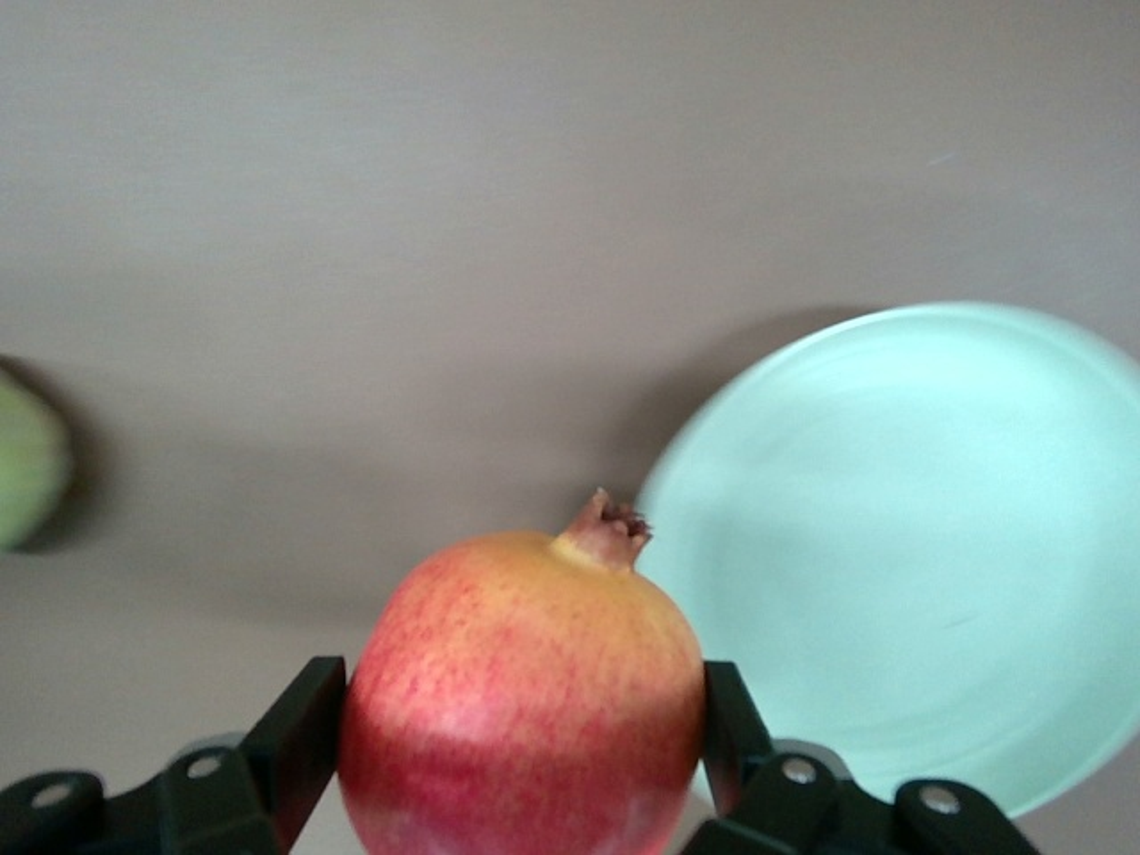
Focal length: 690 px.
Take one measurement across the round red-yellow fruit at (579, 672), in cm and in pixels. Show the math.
Real span ≈ 7.0 cm
Endpoints: (355, 672), (704, 672)
Span in the image = 704 - 355 = 349 px
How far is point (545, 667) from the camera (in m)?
0.123
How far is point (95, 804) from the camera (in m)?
0.103
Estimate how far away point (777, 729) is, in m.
0.286
